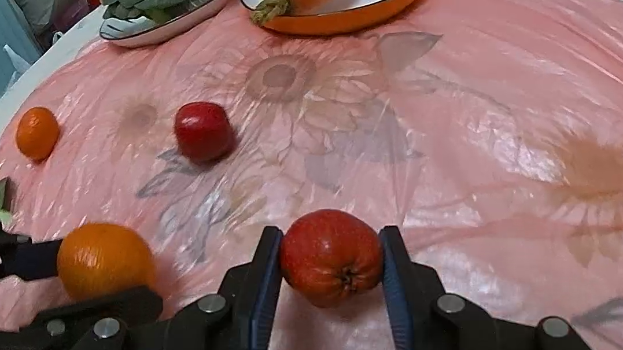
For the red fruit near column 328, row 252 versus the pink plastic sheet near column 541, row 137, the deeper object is the pink plastic sheet.
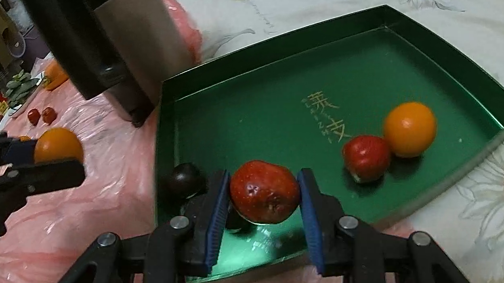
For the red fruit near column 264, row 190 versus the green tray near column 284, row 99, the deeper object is the green tray.
